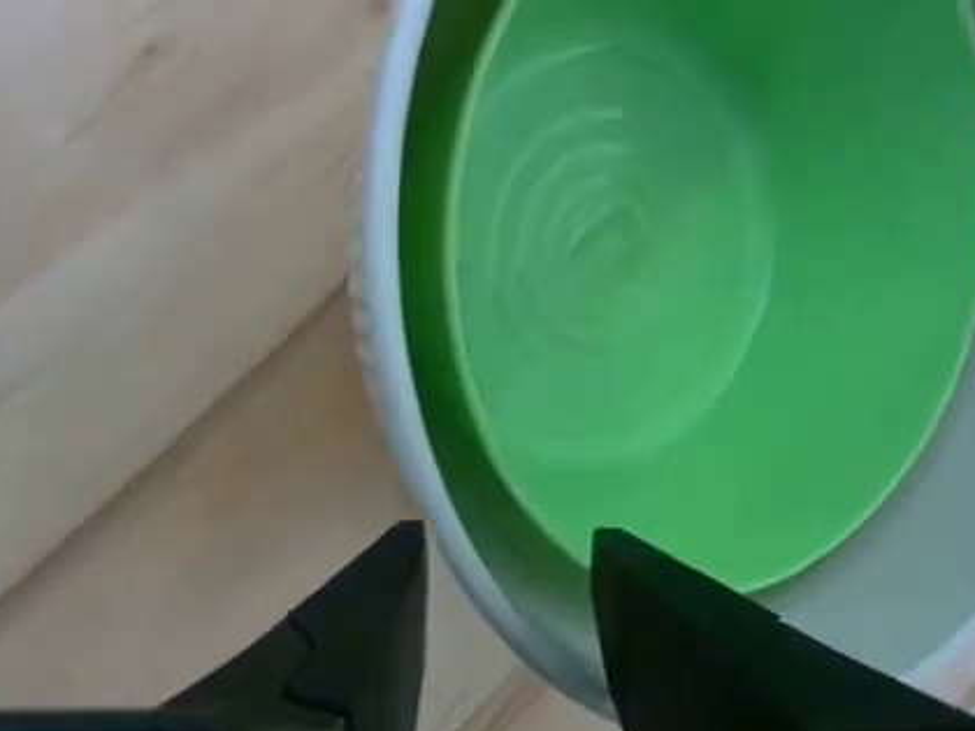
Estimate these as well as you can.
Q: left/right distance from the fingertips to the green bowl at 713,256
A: Right: 5.4cm.
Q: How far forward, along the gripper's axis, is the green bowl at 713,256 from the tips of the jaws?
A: 8.4cm.
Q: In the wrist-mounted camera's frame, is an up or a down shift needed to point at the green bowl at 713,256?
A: Up.
